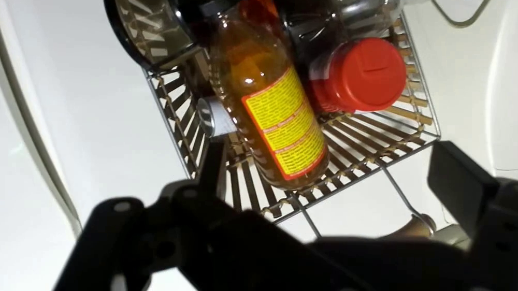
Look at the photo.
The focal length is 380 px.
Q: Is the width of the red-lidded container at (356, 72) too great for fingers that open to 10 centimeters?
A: no
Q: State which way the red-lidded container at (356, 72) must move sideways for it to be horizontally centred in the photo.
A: left
